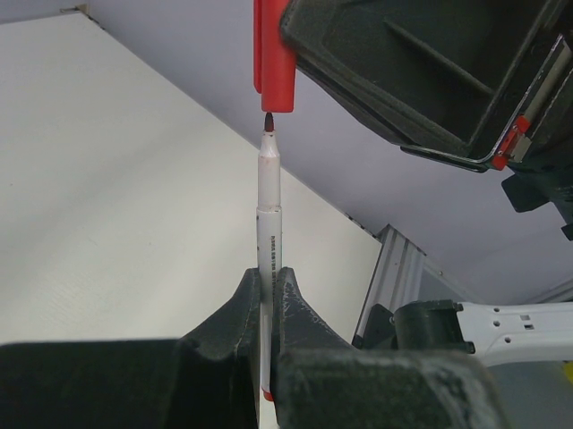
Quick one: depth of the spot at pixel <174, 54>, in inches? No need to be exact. 26 in
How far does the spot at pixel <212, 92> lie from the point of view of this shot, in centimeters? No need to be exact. 67 cm
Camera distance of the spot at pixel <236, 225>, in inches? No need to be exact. 20 in
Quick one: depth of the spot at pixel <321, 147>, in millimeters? 650 mm
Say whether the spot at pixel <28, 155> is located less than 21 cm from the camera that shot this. no
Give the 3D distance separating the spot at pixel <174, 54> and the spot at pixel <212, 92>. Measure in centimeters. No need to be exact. 10 cm
